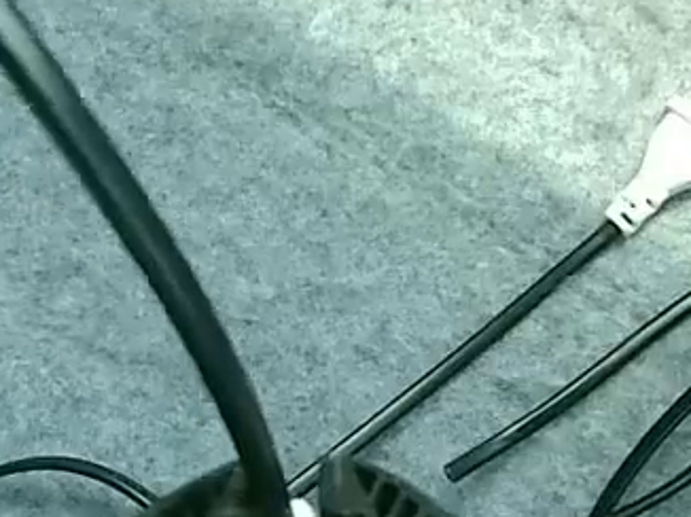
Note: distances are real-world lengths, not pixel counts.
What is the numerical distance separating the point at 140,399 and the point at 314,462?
0.183 feet

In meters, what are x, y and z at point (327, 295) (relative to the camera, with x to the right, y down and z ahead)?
(-0.005, 0.011, 0.278)

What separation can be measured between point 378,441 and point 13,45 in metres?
0.19

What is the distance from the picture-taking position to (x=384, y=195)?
0.931 feet

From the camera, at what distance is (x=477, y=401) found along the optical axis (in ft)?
0.86

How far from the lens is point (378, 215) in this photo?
282mm

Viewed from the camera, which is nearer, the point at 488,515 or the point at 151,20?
the point at 488,515

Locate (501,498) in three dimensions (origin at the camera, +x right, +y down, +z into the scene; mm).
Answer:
(42, 65, 256)

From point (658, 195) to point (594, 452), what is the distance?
0.07m

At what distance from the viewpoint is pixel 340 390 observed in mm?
270

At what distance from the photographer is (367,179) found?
286mm

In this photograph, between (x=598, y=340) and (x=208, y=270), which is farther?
(x=208, y=270)

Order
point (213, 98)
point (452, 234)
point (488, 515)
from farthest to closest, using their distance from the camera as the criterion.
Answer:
point (213, 98), point (452, 234), point (488, 515)

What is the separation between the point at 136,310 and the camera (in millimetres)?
286

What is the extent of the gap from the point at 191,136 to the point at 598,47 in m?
0.12

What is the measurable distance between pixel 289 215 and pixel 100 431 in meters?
0.08

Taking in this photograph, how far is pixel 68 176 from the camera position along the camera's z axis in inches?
11.83

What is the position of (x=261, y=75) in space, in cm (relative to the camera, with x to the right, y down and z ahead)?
(-2.6, -5.7, 30.0)

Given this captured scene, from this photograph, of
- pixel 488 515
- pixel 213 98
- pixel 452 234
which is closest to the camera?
pixel 488 515

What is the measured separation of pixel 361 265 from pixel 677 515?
0.361 ft

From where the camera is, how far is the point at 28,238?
297 millimetres

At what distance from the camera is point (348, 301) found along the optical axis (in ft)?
0.91

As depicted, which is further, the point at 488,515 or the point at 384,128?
the point at 384,128
